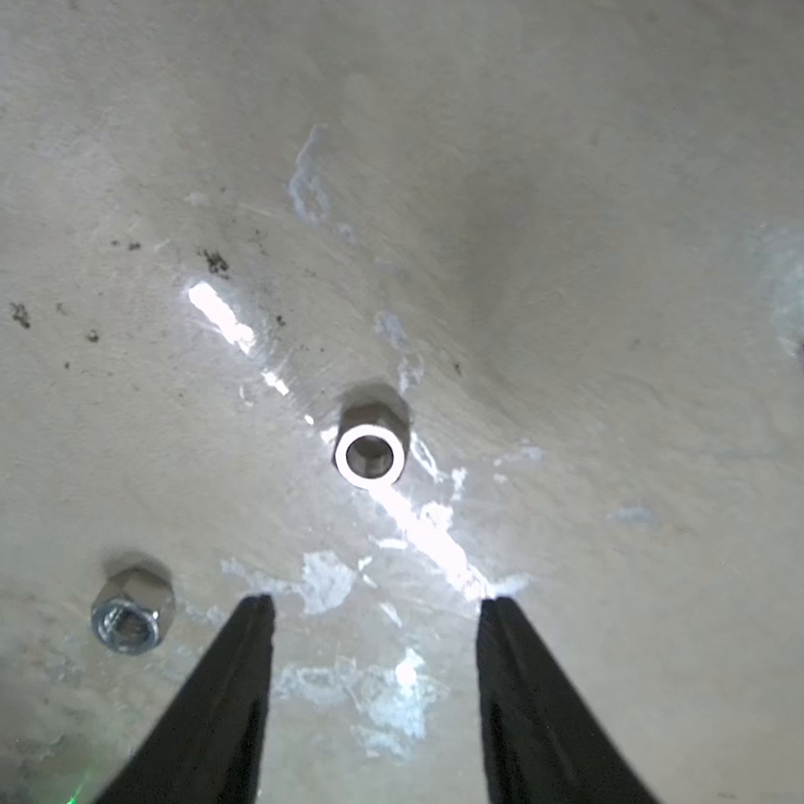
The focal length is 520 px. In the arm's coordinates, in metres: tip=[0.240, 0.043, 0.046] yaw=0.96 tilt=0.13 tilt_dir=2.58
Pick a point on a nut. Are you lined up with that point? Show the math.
Nut: pixel (132, 617)
Spot straight below the gripper: (384, 500)
Error right in the image ≈ -0.068 m
Error up in the image ≈ -0.033 m
Image right, in the arm's axes = (cos(yaw), sin(yaw)) = (cos(0.96), sin(0.96)) = (0.574, 0.819)
Image up, in the arm's axes = (-sin(yaw), cos(yaw)) = (-0.819, 0.574)
Move = error right × image right + error up × image up = -0.068 × (0.574, 0.819) + (-0.033) × (-0.819, 0.574) = (-0.012, -0.075) m
Target = tip + move = (0.240, 0.043) + (-0.012, -0.075) = (0.228, -0.032) m
Length of the move = √((-0.012)² + (-0.075)²) = 0.076 m
Lined up (within 0.02 m)? 0.076 ≥ 0.02, so no
